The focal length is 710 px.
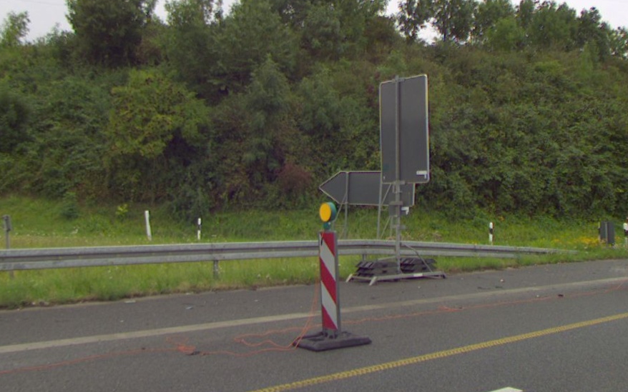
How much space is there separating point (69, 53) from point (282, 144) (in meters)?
20.9

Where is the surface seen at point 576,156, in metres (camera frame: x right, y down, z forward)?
(13.65, -1.98, 38.44)

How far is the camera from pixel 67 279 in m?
11.0

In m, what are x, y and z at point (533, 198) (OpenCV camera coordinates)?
(10.69, 0.10, 35.77)

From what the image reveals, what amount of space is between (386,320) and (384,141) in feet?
20.5

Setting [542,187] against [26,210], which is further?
[542,187]

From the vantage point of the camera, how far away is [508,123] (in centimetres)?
3884

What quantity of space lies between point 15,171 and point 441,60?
1067 inches

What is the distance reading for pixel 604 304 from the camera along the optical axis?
36.3 feet

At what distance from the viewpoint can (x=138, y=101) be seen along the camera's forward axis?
33227 millimetres

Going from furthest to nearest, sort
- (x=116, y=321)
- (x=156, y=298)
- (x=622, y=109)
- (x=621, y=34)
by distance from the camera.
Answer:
(x=621, y=34), (x=622, y=109), (x=156, y=298), (x=116, y=321)

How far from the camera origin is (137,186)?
33300 mm

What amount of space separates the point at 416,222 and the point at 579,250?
1214 centimetres

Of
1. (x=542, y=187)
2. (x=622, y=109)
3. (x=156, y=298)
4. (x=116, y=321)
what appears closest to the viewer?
(x=116, y=321)

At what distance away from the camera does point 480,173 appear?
35914 millimetres

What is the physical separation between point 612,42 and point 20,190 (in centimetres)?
5142

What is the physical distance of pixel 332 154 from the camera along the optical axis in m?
35.3

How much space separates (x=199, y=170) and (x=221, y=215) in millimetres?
2442

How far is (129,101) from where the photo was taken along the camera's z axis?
33563mm

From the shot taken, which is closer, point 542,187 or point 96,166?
point 96,166

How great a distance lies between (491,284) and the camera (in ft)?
44.1

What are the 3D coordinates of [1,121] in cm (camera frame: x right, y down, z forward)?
(-1583, -368, 3491)

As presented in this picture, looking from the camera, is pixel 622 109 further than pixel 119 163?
Yes
